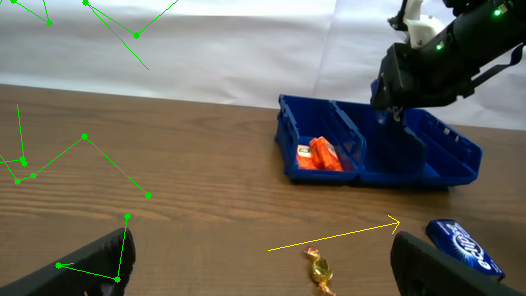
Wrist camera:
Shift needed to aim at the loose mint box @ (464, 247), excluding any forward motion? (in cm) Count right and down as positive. (22.6, 16.0)
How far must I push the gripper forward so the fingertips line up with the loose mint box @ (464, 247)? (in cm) 16.3
